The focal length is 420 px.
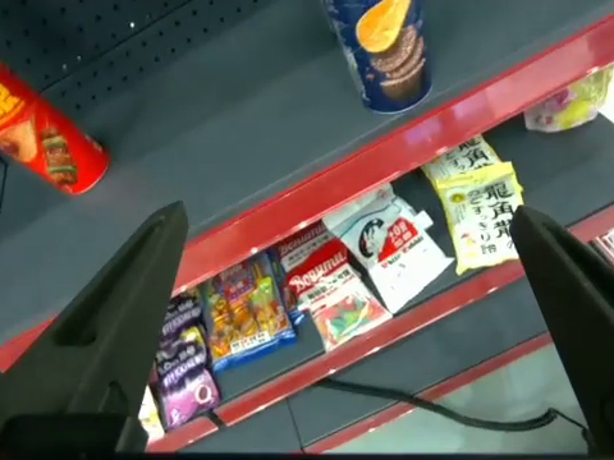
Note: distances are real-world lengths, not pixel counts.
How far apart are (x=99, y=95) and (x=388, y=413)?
91.3 centimetres

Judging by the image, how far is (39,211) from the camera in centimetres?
51.0

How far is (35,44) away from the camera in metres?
0.504

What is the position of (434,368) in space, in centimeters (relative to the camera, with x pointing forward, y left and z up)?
(101.7, -31.4, -34.3)

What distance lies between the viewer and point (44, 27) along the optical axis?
49.5 centimetres

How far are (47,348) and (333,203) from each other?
31.0 centimetres

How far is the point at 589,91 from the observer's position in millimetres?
718

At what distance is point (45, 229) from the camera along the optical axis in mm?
485

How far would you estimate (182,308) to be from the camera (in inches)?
33.61

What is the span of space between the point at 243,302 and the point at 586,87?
0.716 metres

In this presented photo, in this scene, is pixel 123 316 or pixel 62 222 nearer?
pixel 123 316

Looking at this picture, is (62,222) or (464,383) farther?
(464,383)

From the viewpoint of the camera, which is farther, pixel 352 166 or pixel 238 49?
pixel 238 49

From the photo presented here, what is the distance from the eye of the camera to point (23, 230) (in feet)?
1.646

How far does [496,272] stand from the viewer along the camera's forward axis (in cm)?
68.6

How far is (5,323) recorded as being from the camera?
424 millimetres

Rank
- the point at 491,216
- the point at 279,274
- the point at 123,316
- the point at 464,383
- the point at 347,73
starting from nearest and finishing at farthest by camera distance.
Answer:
the point at 123,316 < the point at 347,73 < the point at 491,216 < the point at 279,274 < the point at 464,383

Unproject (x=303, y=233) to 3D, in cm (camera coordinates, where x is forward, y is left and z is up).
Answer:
(83.6, 0.5, -0.8)

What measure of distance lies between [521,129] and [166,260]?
0.843m

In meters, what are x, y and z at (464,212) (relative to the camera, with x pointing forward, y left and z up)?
(0.726, -0.277, 0.029)

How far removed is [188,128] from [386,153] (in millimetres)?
234

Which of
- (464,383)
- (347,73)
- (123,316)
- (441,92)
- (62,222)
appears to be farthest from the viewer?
(464,383)

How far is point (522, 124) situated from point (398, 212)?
1.020ft
